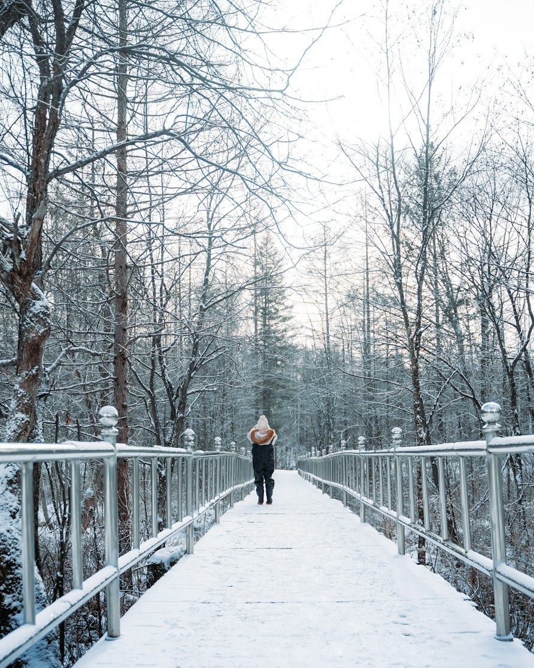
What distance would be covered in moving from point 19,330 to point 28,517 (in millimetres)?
4567

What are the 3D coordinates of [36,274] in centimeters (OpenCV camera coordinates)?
(-278, -72, 685)

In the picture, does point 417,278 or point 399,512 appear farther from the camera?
point 417,278

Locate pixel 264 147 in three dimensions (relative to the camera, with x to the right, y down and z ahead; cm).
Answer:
(-1, -139, 424)

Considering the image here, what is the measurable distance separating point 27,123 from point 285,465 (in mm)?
52652

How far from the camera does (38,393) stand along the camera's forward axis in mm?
6902

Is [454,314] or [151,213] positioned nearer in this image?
[151,213]

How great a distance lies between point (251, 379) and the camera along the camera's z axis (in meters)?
19.4

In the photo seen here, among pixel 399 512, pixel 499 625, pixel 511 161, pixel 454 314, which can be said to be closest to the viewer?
pixel 499 625

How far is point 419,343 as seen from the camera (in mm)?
11093

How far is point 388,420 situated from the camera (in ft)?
99.7

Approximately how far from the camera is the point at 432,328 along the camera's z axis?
13055mm

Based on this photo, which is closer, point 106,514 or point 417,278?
point 106,514

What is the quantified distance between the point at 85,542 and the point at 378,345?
8.05 meters

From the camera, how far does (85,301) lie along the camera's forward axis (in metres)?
10.9

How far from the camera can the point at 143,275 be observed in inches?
464

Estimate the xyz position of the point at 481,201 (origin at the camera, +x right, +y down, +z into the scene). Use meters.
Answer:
(4.71, -2.91, 12.43)

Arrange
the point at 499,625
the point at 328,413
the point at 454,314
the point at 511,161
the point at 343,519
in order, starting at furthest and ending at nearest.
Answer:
the point at 328,413, the point at 454,314, the point at 511,161, the point at 343,519, the point at 499,625

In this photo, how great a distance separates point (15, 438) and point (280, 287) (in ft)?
16.5

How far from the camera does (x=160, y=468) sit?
13.0 m

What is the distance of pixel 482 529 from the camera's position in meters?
11.9

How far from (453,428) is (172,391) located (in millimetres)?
14122

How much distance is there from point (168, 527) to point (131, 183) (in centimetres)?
489
